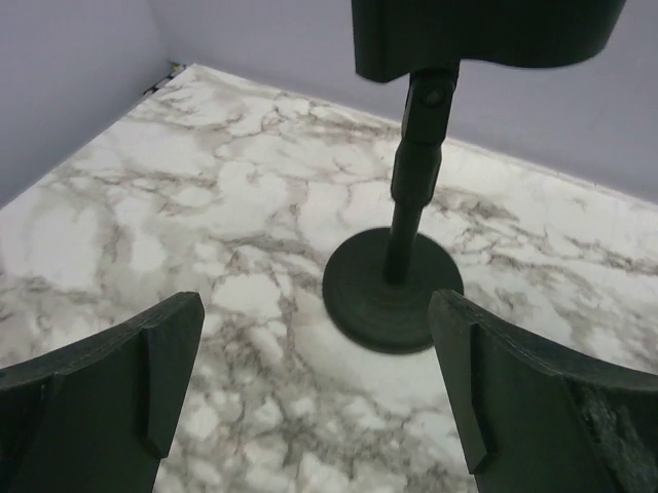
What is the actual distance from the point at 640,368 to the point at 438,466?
0.538ft

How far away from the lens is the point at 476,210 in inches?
14.56

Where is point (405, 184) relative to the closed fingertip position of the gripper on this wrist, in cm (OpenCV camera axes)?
(4.6, -5.4, 6.9)

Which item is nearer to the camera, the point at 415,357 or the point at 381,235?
the point at 415,357

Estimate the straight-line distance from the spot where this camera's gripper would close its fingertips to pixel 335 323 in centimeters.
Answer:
15.7

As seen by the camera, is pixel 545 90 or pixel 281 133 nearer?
pixel 545 90

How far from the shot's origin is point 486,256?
1.115 feet

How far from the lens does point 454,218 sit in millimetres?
364

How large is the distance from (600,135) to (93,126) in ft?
1.794

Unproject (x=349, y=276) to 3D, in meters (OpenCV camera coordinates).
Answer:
(0.013, 0.022, 0.311)

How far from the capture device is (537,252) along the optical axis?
1.121ft

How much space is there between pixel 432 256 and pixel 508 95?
18.0 centimetres

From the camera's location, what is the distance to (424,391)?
27.6 cm

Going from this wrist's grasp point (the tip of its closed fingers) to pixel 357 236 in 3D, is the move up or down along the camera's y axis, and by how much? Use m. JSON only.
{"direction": "up", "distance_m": 0.030}

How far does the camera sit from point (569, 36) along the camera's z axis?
0.454ft

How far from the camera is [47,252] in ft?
1.148

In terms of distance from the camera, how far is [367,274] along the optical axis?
31.1 cm

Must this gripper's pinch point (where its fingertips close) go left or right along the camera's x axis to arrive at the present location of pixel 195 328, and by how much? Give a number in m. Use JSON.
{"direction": "left", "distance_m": 0.042}

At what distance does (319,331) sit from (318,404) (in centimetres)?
5.3

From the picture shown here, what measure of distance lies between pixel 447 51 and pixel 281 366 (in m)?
0.225

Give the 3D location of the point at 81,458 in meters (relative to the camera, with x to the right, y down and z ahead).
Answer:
(-0.049, 0.041, 0.078)

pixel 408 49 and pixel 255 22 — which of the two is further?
pixel 255 22

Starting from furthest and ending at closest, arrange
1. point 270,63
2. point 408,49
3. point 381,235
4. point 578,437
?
1. point 270,63
2. point 381,235
3. point 408,49
4. point 578,437

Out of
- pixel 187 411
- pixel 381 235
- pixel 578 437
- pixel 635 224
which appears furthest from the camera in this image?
pixel 635 224

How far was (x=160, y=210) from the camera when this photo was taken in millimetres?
376

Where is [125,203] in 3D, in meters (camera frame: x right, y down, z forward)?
(-0.195, -0.043, 0.381)

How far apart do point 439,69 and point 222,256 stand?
0.239m
